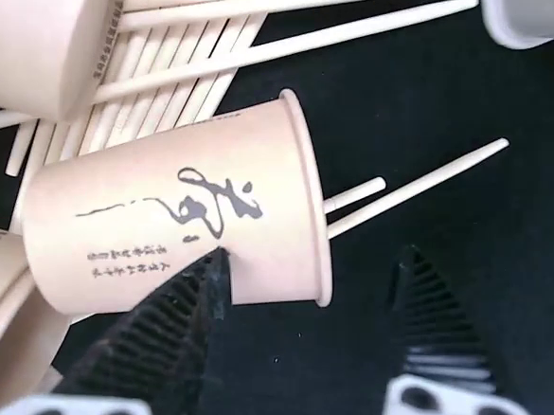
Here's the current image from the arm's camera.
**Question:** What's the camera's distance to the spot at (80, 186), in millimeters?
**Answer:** About 142 mm

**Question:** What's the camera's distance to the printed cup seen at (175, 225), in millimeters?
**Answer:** About 134 mm

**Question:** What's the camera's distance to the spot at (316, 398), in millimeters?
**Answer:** About 236 mm

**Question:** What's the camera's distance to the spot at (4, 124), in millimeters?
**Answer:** About 160 mm

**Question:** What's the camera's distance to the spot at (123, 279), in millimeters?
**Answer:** About 142 mm

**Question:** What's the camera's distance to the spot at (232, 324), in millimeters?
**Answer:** About 212 mm

